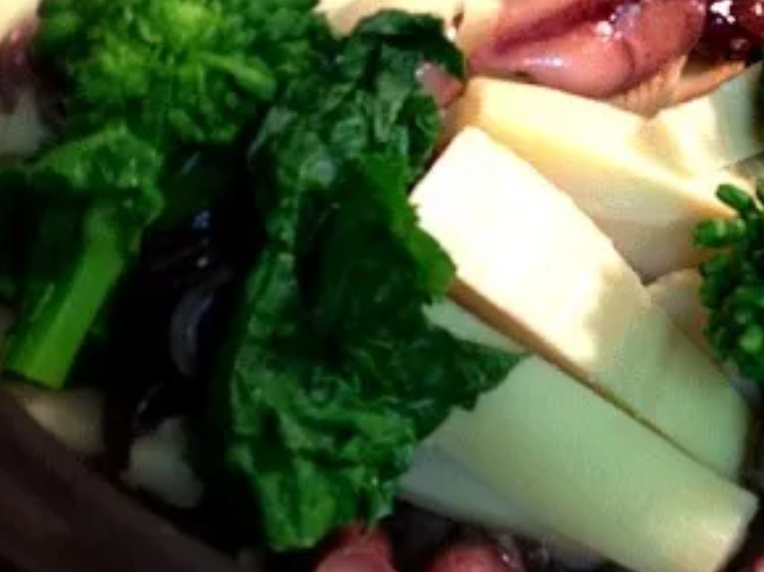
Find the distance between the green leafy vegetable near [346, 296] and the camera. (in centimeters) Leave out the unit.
35.6
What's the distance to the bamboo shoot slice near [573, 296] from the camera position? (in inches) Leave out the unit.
14.5
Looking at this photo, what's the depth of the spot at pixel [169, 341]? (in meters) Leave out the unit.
0.374
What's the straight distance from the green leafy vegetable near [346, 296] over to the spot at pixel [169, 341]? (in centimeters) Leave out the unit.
3.4
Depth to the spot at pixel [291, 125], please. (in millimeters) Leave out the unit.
371
